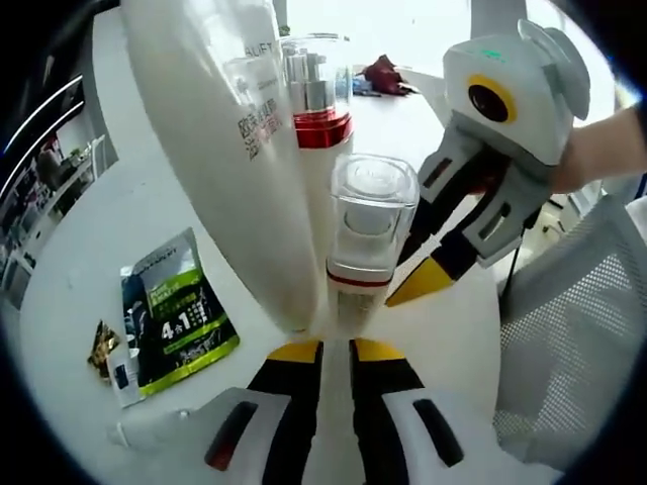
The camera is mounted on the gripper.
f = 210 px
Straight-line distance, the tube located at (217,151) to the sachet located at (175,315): 18.3 cm.
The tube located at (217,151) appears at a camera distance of 3.3 cm.
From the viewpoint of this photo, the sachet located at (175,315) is 14.8 cm away.
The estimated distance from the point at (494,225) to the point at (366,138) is 33.9 cm.
